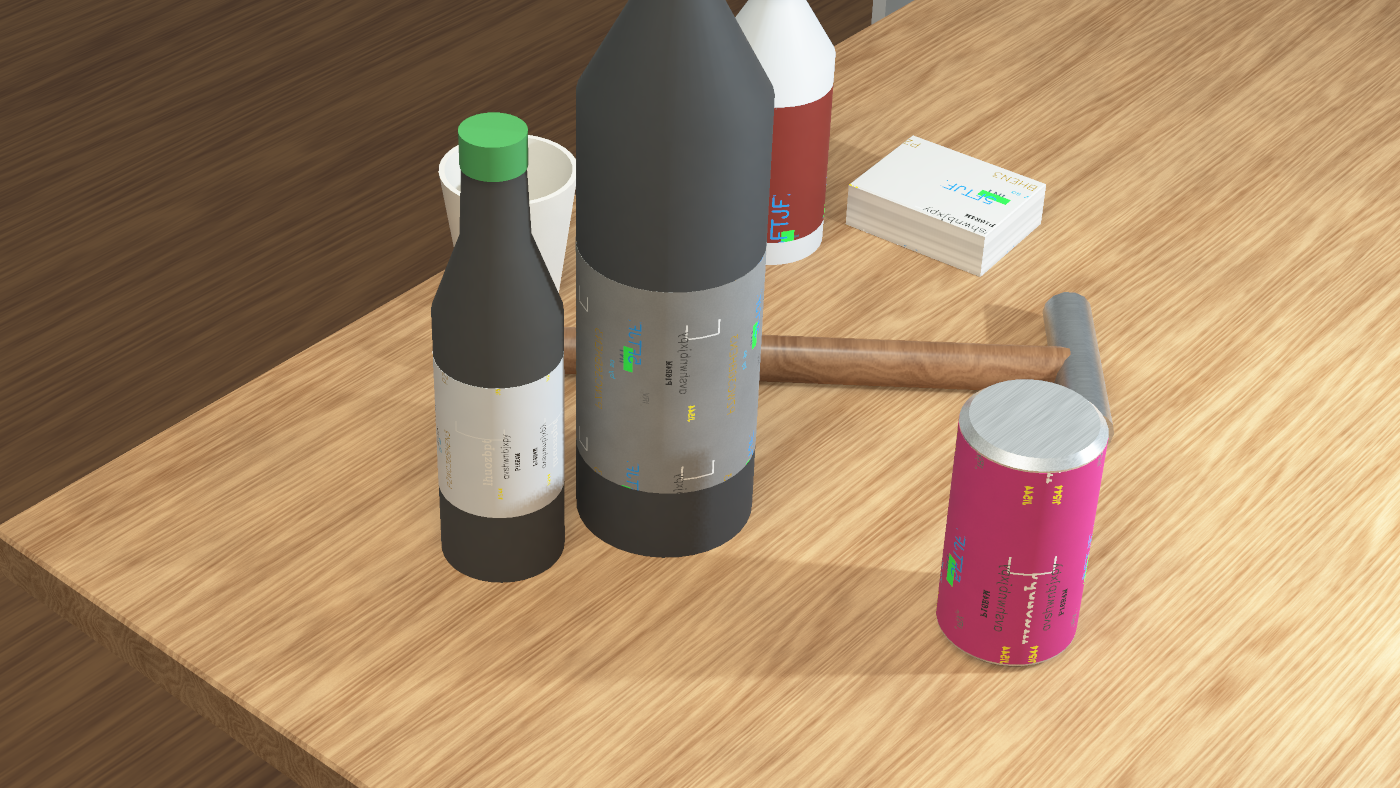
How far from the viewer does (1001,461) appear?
3.381 feet

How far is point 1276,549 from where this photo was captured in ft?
3.852

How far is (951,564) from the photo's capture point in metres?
1.086

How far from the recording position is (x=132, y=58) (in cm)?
285.8

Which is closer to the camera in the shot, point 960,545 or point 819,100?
point 960,545

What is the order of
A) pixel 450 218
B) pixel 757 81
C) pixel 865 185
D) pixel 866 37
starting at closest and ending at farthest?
pixel 757 81, pixel 450 218, pixel 865 185, pixel 866 37

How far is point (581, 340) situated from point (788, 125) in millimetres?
257

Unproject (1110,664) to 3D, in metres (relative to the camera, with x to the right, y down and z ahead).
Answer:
(0.190, 0.125, 1.103)

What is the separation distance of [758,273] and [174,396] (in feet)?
4.410

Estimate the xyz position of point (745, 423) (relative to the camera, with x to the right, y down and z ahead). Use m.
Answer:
(0.022, 0.014, 1.133)

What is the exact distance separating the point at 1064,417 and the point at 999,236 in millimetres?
326

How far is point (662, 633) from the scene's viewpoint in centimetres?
111.1

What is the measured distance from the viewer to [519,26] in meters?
2.953

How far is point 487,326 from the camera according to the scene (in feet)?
3.451

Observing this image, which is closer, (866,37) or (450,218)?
(450,218)

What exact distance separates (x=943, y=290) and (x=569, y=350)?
0.753 feet

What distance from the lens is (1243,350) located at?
131.1 centimetres
